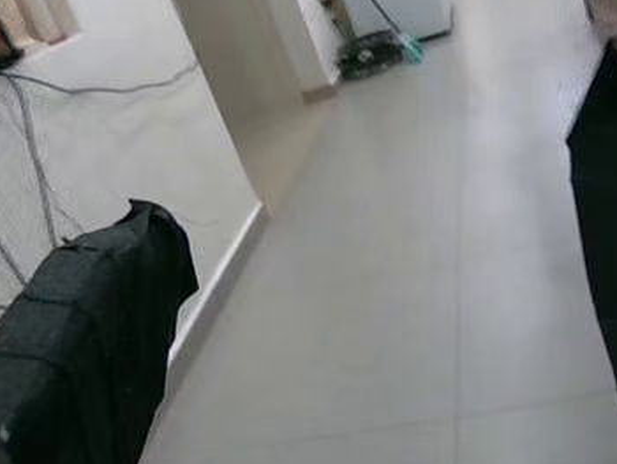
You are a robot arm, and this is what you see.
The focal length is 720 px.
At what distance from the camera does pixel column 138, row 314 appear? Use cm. about 9.0 cm
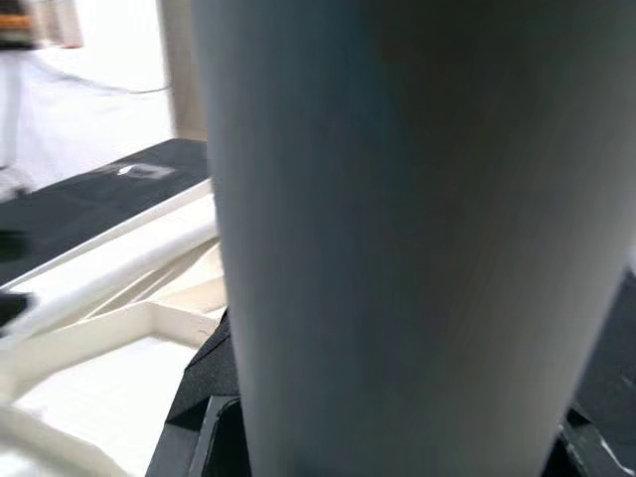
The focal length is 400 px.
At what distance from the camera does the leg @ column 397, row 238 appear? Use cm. about 5.0 cm
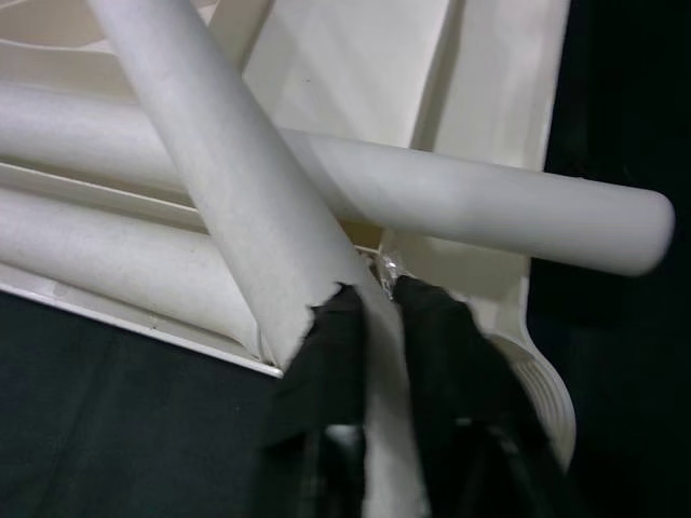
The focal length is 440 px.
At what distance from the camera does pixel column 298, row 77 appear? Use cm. about 23.0 cm
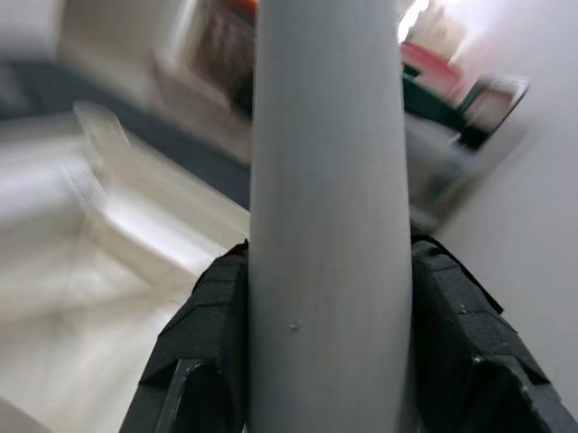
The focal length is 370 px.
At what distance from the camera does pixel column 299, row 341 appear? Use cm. about 6.7 cm
